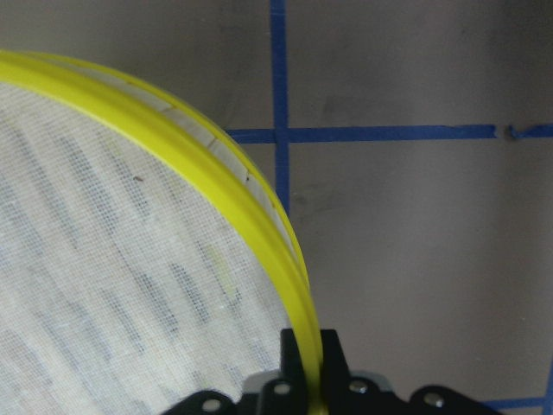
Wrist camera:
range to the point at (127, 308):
0.163 m.
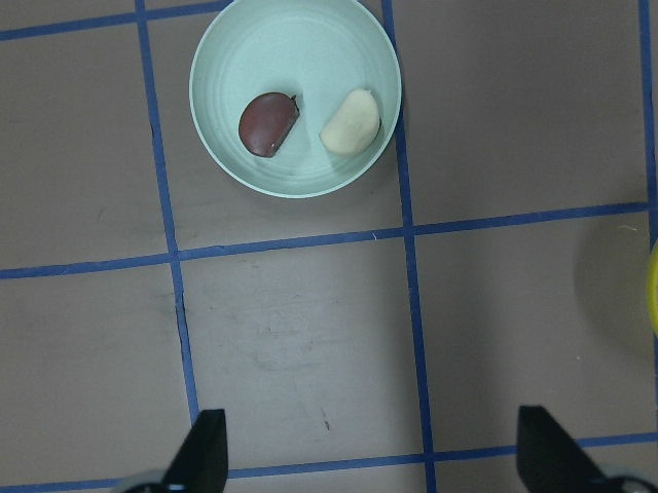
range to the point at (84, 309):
0.499 m.
